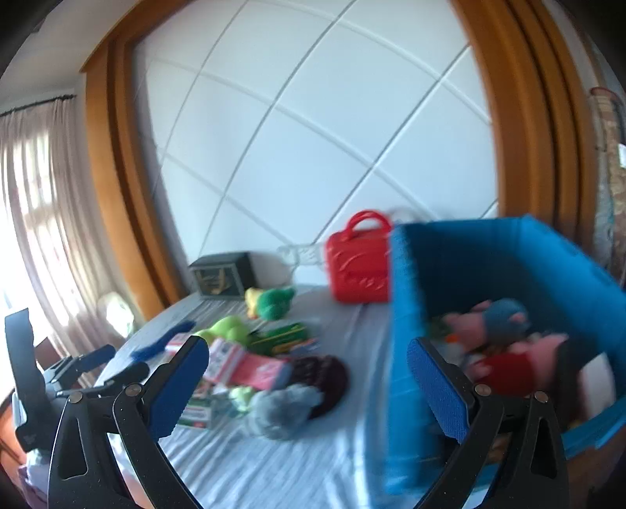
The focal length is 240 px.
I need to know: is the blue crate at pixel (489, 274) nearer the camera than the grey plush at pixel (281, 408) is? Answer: no
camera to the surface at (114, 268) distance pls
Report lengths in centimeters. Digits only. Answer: 145.2
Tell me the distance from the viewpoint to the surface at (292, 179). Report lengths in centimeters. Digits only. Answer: 83.3
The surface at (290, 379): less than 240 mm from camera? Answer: no
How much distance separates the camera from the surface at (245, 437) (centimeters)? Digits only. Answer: 41.7
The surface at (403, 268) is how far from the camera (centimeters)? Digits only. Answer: 34.6
